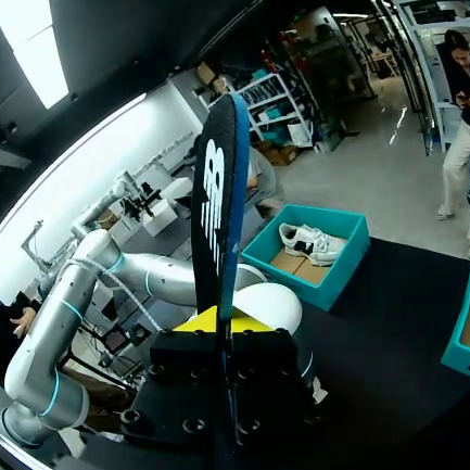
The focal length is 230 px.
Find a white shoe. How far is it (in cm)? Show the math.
Pixel: (303, 241)
Edges: (303, 256), (315, 228)
Apparent size = sqrt((315 - 303)^2 + (256 - 228)^2) = 30 px
Physical size: about 10.8 cm
Distance = focal length * physical size / apparent size = 230 * 10.8 / 30 = 82.8 cm
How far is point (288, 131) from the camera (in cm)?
360.0
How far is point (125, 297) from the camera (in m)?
1.438
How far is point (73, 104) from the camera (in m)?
3.390
